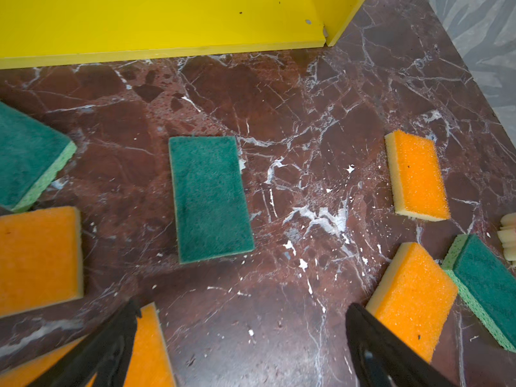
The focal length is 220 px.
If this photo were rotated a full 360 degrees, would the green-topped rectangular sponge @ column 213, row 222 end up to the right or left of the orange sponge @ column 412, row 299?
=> Left
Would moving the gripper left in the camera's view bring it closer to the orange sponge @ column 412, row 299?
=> No
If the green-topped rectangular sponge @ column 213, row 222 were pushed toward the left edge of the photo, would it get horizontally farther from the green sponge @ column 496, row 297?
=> Yes
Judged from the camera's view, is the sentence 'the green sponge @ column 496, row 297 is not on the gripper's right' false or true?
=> False
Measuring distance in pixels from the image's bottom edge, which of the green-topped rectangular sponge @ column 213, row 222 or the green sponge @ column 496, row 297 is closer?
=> The green sponge
